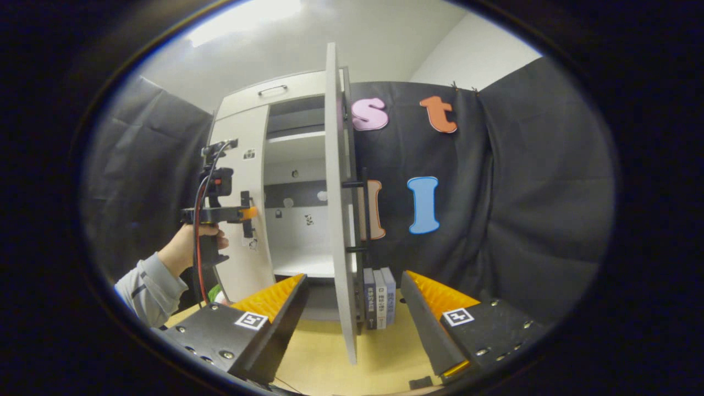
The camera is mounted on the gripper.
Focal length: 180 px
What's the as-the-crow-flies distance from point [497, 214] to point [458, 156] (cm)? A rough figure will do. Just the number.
40
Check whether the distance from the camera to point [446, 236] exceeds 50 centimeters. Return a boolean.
True
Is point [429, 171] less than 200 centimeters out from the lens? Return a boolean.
True
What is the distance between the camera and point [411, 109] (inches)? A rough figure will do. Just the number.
30
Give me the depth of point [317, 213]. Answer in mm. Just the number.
690
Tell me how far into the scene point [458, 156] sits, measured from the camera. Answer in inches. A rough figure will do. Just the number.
30
